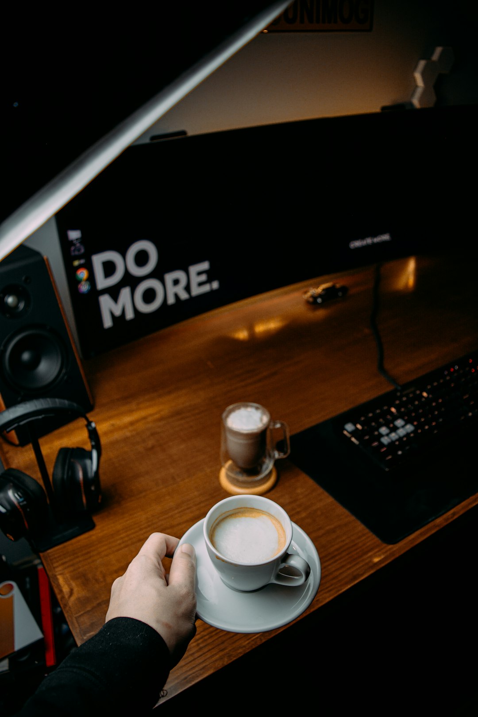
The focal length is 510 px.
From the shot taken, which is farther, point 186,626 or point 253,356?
point 253,356

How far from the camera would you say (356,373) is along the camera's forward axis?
1.06 m

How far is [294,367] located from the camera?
1085 millimetres

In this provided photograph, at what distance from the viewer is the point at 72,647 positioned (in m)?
0.91

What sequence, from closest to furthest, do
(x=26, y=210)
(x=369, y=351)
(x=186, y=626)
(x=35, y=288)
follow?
1. (x=26, y=210)
2. (x=186, y=626)
3. (x=35, y=288)
4. (x=369, y=351)

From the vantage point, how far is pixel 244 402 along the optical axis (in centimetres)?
97

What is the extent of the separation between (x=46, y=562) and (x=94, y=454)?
0.16 m

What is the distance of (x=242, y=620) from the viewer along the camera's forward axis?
0.58 metres

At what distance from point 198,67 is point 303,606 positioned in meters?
0.56

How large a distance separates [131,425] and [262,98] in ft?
2.74

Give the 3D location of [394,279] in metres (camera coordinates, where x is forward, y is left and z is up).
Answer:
(1.43, -0.44, 0.22)

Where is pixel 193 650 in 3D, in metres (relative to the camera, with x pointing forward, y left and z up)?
(0.58, 0.05, -0.34)

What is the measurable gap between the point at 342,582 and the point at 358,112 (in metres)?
1.22

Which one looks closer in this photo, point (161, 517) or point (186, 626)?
point (186, 626)

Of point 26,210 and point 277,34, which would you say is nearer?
point 26,210

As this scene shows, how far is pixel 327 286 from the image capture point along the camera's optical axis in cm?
135

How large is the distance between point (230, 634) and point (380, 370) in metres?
0.63

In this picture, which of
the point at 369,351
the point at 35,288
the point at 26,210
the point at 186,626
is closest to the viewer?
the point at 26,210

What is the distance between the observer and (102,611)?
63 centimetres

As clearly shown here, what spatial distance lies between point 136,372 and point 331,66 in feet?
2.98

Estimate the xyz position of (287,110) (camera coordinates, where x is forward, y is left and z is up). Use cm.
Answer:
(126, -12, 62)

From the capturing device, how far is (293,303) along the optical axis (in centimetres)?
133

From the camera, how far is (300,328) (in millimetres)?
1223
